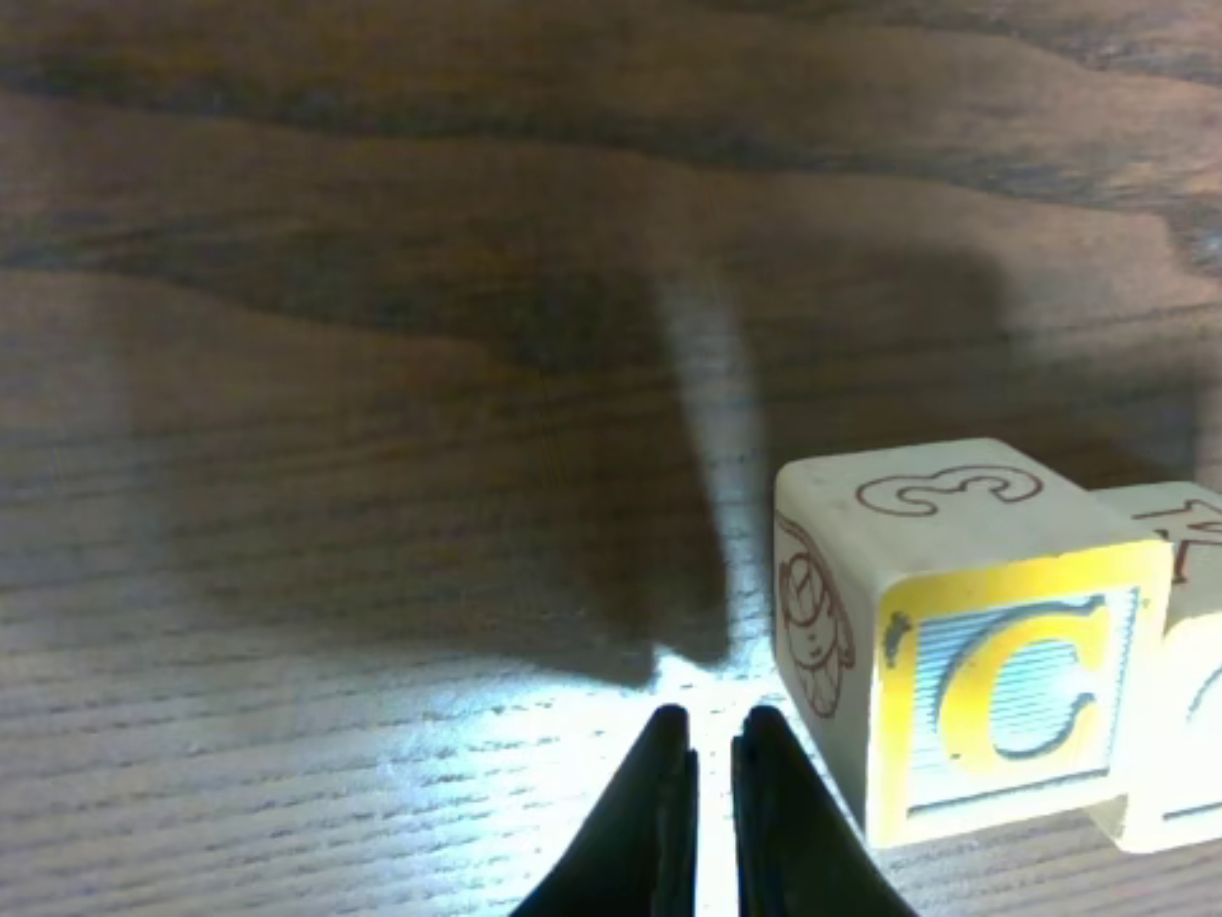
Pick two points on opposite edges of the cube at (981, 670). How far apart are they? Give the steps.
Real size ≈ 4.0 cm
Endpoints: (954, 444), (999, 821)
Size in pixels = √((999 - 954)² + (821 - 444)²) = 380 px
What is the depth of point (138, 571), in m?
0.09
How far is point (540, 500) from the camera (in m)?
0.09
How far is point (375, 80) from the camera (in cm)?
7.5
